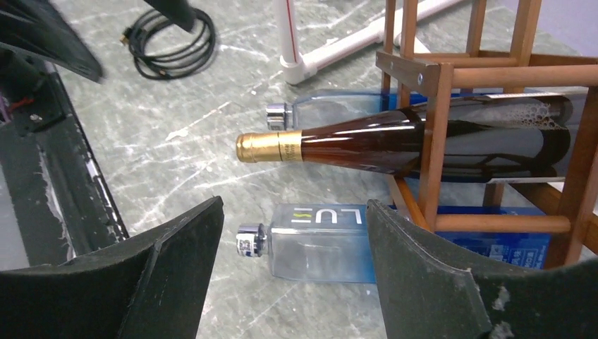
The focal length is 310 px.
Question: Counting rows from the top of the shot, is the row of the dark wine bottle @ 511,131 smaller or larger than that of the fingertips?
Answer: Smaller

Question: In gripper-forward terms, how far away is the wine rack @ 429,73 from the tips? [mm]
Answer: Around 88 mm

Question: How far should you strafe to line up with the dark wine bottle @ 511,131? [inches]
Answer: Right 6.5 in

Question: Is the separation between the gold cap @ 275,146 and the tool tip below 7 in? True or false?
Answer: True

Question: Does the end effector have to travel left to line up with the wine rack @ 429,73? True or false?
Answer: False

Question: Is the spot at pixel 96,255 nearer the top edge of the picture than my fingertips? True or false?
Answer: False

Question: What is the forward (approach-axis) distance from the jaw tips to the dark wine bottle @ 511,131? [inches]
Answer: Around 3.6 in

